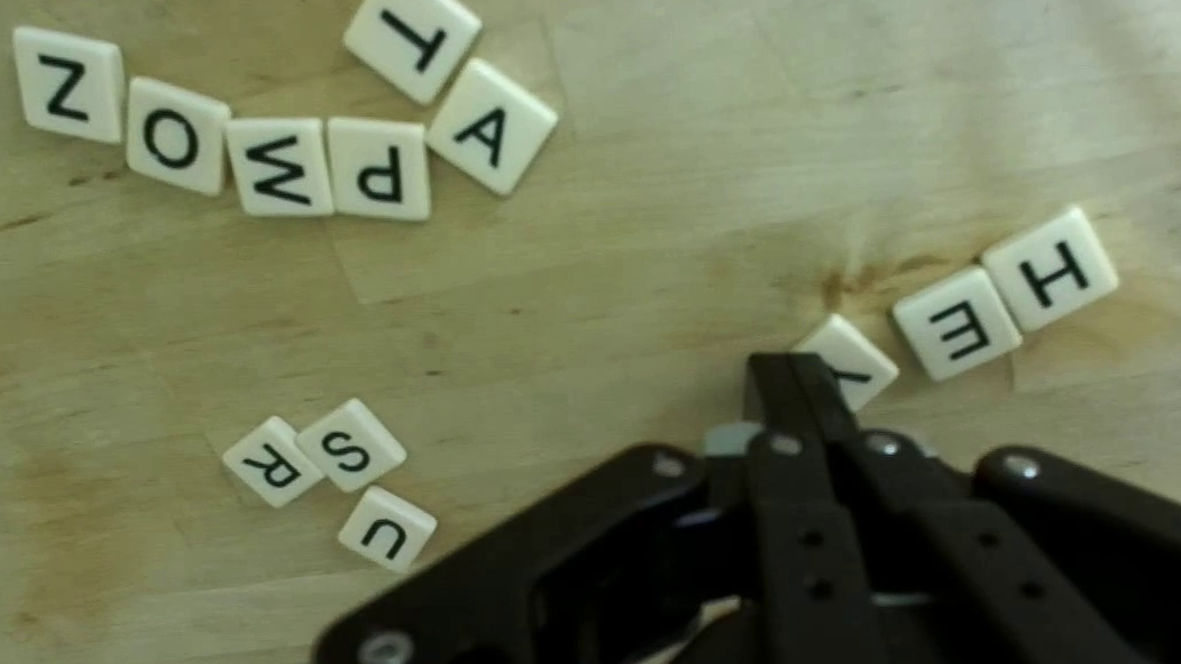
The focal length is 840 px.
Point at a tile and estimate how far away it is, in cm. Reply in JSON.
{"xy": [71, 66], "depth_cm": 15.7}
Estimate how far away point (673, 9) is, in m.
0.14
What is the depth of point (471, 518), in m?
0.20
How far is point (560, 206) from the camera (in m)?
0.16
